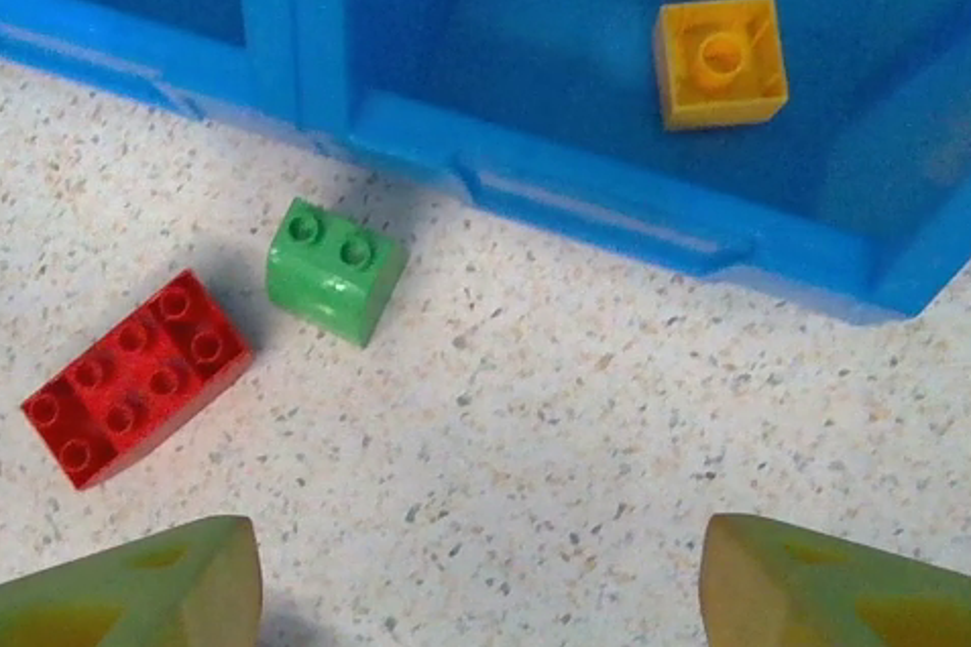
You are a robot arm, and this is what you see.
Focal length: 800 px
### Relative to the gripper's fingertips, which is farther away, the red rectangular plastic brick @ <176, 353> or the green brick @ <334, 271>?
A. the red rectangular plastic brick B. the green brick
A

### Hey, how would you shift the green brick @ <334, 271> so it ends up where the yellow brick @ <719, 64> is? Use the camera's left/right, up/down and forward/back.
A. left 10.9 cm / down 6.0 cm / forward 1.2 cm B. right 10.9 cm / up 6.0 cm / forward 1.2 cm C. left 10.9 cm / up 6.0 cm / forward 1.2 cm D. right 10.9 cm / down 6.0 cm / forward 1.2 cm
B

